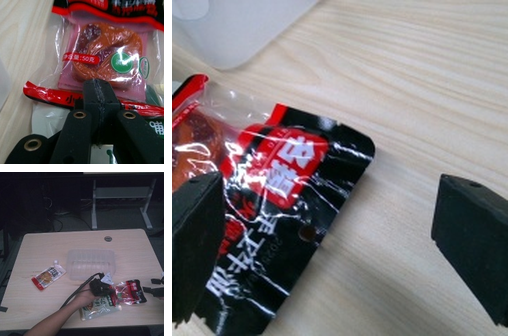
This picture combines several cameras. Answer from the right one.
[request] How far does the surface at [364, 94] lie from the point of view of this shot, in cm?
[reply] Depth: 20.4 cm.
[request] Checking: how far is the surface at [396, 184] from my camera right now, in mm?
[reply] 170 mm or so.
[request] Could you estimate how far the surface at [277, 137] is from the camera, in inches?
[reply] It's roughly 6.2 in from the lens.
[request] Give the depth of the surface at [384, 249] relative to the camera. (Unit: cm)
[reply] About 15.3 cm from the camera.
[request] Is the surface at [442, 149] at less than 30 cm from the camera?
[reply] Yes.
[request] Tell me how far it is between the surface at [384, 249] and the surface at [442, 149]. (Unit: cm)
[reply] Roughly 6.7 cm.
